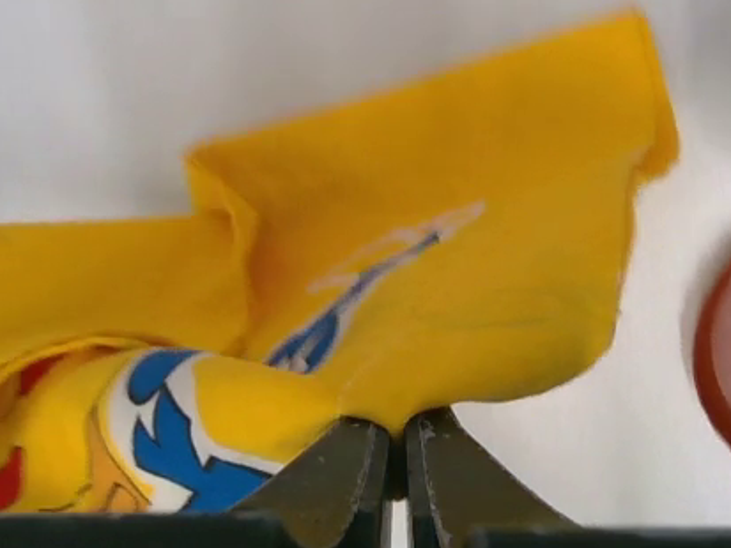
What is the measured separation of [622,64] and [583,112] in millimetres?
33

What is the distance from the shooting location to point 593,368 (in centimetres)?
40.5

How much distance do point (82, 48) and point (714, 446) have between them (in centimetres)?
46.9

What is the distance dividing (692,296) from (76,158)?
0.408 metres

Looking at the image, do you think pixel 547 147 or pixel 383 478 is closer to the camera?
pixel 383 478

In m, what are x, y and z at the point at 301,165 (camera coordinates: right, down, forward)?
(-0.037, -0.064, 0.414)

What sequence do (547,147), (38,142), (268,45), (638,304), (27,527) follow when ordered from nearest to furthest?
(27,527) < (547,147) < (638,304) < (268,45) < (38,142)

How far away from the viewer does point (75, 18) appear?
46.3 cm

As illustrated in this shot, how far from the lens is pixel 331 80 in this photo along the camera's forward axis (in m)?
0.416

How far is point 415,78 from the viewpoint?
399 millimetres

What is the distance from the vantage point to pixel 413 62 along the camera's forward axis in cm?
39.8

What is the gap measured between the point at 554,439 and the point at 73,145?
375mm

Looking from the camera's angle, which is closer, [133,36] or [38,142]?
[133,36]

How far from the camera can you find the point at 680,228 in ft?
1.218

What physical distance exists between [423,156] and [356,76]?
0.066 m

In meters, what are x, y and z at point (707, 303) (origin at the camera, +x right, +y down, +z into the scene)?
(0.192, 0.016, 0.375)

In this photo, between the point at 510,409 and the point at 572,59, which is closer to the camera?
the point at 572,59

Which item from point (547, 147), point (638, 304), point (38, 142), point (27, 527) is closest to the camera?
point (27, 527)

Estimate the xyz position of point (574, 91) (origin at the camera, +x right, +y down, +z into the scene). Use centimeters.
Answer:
(11.0, -9.7, 35.9)

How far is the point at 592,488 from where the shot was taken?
42.3 centimetres

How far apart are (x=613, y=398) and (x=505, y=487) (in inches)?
13.87

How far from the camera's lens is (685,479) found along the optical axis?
0.402m

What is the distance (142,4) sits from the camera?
445mm
